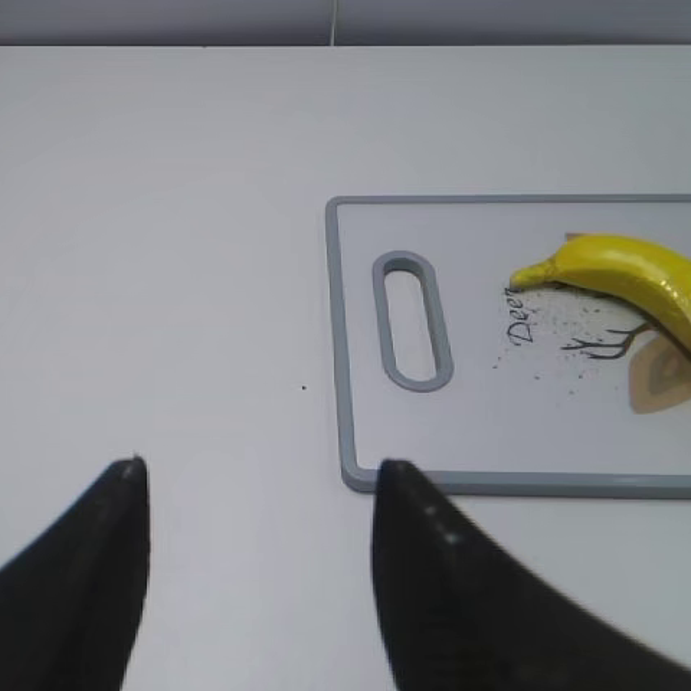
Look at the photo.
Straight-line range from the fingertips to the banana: 15 inches.
